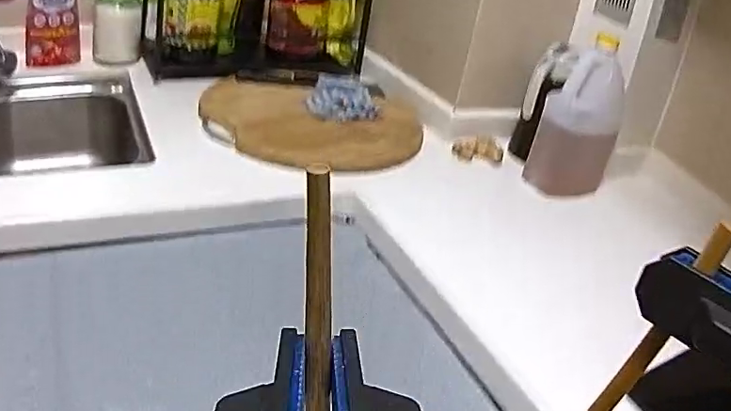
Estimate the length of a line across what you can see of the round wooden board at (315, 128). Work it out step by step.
True size: about 33.7 cm
Edges: (199, 111), (421, 145)
Size in pixels = sqrt((421 - 199)^2 + (145 - 111)^2) = 225 px
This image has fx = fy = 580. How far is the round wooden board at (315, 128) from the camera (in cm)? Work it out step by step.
Distance = focal length * true size / size in pixels = 580 * 33.7 / 225 = 86.9 cm
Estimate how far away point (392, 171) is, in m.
0.807
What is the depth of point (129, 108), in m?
0.906
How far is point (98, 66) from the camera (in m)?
1.018
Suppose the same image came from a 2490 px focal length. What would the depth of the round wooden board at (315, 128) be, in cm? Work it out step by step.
Distance = focal length * true size / size in pixels = 2490 * 33.7 / 225 = 372.9 cm
